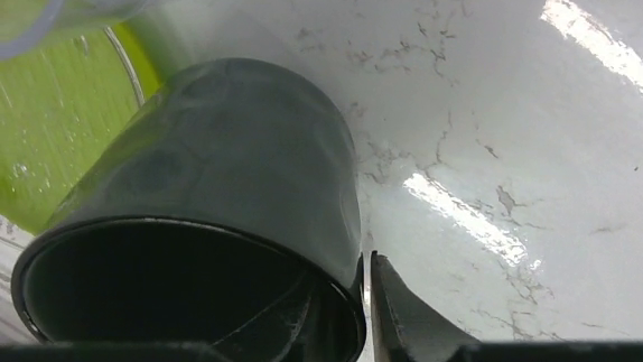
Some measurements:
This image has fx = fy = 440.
The plate at (56, 123) is fixed in place; which horizontal direction should the mug at (225, 158) be shifted to reach it?
Answer: left
depth check: moving the mug at (225, 158) to the plate at (56, 123), does it go closer to the camera or farther from it?
Answer: farther
